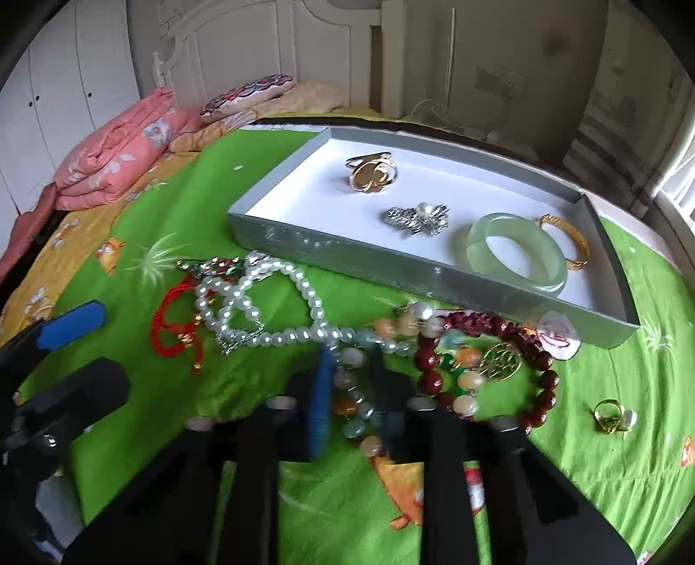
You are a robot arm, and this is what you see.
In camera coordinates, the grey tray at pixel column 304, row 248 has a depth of fifteen centimetres.
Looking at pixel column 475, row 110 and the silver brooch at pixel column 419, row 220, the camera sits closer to the silver brooch at pixel column 419, row 220.
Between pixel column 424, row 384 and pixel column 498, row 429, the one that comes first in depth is pixel column 498, row 429.
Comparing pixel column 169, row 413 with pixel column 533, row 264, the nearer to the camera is pixel column 169, row 413.
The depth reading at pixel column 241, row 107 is sixty-seven centimetres.
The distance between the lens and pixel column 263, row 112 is sixty-six centimetres.
